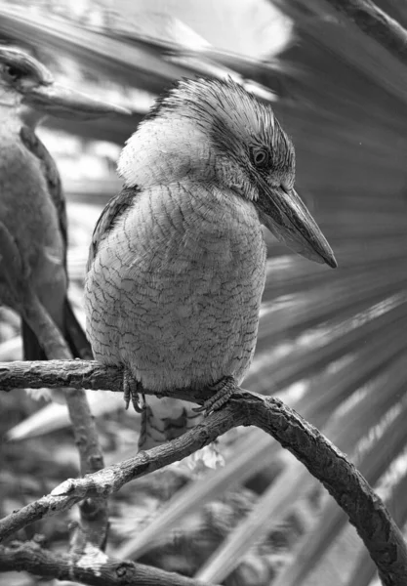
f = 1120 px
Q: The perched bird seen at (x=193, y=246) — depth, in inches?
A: 30.8 in.
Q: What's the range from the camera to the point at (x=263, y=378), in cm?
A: 100.1 cm.
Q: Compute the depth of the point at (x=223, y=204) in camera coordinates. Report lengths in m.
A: 0.795 m.
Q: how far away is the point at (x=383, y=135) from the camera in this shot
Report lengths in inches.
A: 37.7 in.
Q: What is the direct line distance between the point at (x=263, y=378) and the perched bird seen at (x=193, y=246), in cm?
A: 25.1 cm.
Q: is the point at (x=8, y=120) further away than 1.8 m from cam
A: No.
